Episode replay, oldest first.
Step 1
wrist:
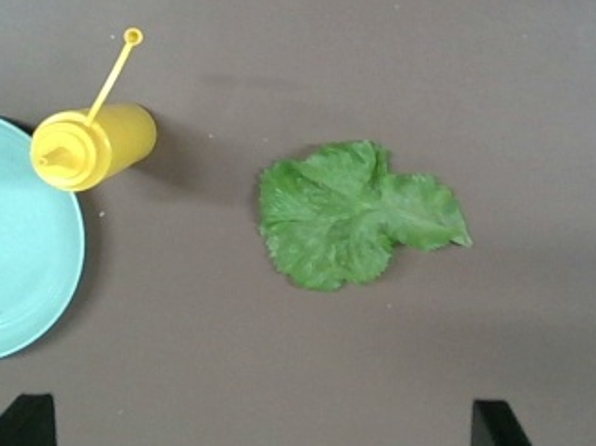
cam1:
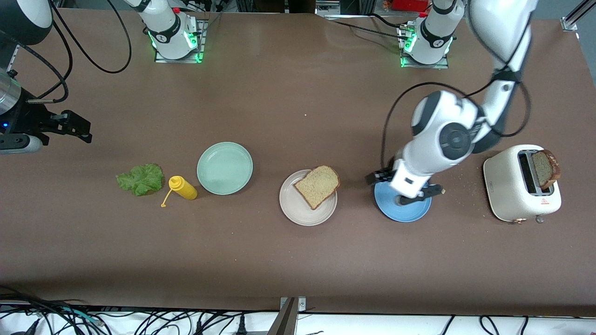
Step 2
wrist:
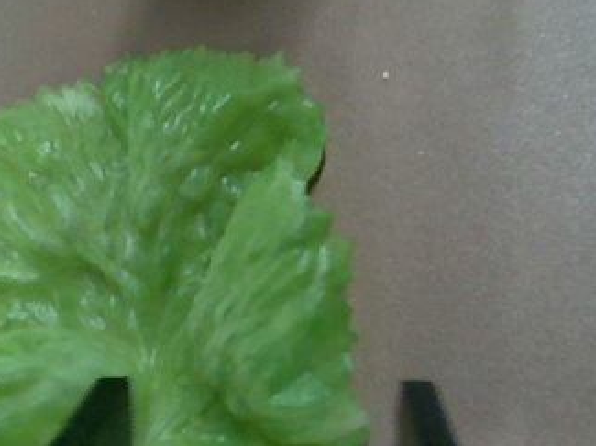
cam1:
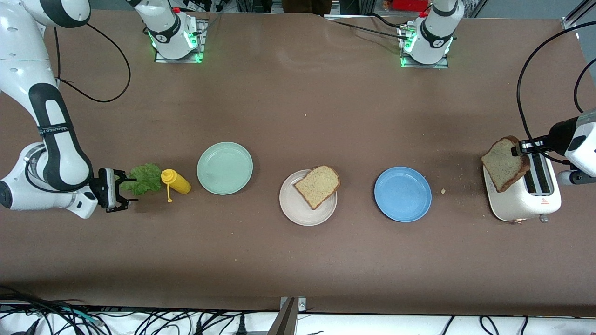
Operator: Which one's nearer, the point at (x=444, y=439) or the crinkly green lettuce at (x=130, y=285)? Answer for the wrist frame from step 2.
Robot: The point at (x=444, y=439)
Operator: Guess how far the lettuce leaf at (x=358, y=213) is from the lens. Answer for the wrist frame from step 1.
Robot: 21.9 inches
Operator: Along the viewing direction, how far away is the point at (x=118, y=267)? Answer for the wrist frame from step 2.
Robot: 6.8 inches
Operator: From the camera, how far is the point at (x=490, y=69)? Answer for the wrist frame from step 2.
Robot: 6.7 inches
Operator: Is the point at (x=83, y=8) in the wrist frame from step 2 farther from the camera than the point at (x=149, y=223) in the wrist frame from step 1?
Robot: No
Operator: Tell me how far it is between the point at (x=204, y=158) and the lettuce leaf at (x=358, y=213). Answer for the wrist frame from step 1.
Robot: 5.0 inches
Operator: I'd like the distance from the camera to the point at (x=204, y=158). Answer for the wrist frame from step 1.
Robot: 22.0 inches
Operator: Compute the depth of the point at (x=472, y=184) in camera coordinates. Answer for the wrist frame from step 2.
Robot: 6.5 inches
